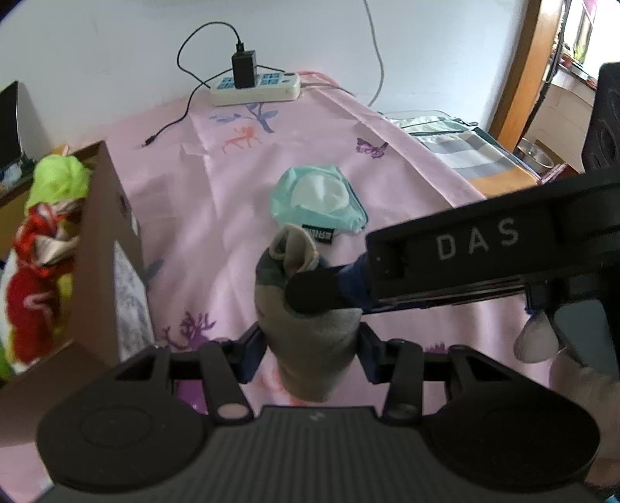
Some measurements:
Operator: When you look at this photo, can you tell me which of the two, the spot at (461, 201) or the spot at (248, 360), is positioned farther away from the camera that took it? Use a full sentence.
Robot: As for the spot at (461, 201) and the spot at (248, 360), the farther away is the spot at (461, 201).
Operator: When you look at this photo, can you tell me which of the two, the spot at (184, 270) or the spot at (92, 190), is positioned farther away from the camera that took it? Use a full sentence.
Robot: As for the spot at (184, 270) and the spot at (92, 190), the farther away is the spot at (184, 270).
Operator: When you look at this photo, can you tell me which of the two, the spot at (341, 300) or the spot at (504, 305), is positioned farther away from the camera that took it? Use a full sentence.
Robot: As for the spot at (341, 300) and the spot at (504, 305), the farther away is the spot at (504, 305).
Operator: distance from camera to the spot at (170, 79)? Use a full sentence.
Robot: The camera depth at the spot at (170, 79) is 43.8 centimeters.
